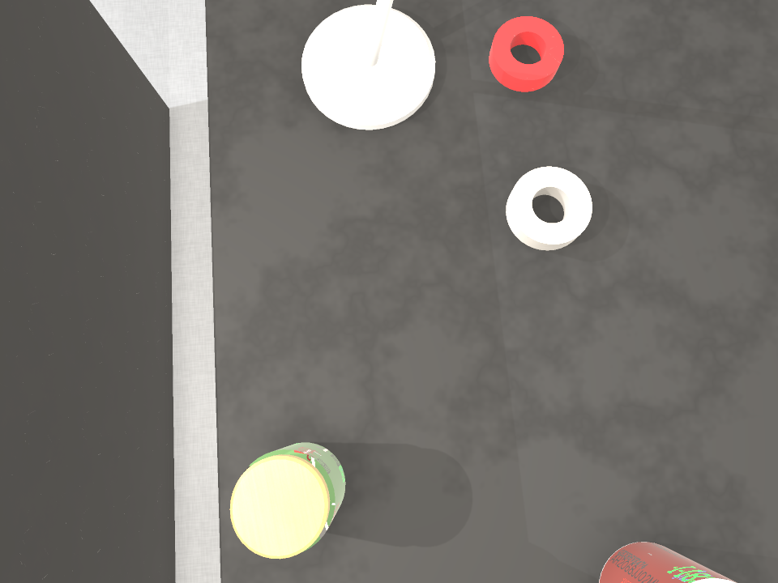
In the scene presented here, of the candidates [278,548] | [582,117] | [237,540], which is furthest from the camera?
[582,117]

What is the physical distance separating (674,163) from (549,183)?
0.397 ft

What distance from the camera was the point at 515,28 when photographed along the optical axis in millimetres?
527

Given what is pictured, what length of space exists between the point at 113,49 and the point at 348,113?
0.81 metres

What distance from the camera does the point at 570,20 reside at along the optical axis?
0.55 metres

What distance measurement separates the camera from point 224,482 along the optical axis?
0.47 meters

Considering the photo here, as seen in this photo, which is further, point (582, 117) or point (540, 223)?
point (582, 117)

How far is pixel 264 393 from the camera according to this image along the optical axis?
0.48 meters

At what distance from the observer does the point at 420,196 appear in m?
0.52

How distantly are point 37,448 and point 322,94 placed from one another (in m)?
0.59

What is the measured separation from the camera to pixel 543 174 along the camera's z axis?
0.50 meters

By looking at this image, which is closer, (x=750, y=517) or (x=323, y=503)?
(x=323, y=503)

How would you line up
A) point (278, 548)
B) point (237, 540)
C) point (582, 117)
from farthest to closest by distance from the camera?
point (582, 117)
point (237, 540)
point (278, 548)

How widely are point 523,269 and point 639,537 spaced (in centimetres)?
22.8

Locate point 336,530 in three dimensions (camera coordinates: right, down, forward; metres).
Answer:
(-0.041, 0.186, 0.462)

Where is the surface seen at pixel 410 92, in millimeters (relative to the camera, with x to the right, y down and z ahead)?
(19, -173, 516)

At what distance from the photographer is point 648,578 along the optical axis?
39.0 cm

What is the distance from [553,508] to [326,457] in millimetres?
185

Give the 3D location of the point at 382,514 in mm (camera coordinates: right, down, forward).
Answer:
(-5, 175, 465)

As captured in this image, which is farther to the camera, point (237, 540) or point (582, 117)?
point (582, 117)

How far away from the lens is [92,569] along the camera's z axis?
868 mm

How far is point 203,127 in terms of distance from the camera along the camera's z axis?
1368 millimetres

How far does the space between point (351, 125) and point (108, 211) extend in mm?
669
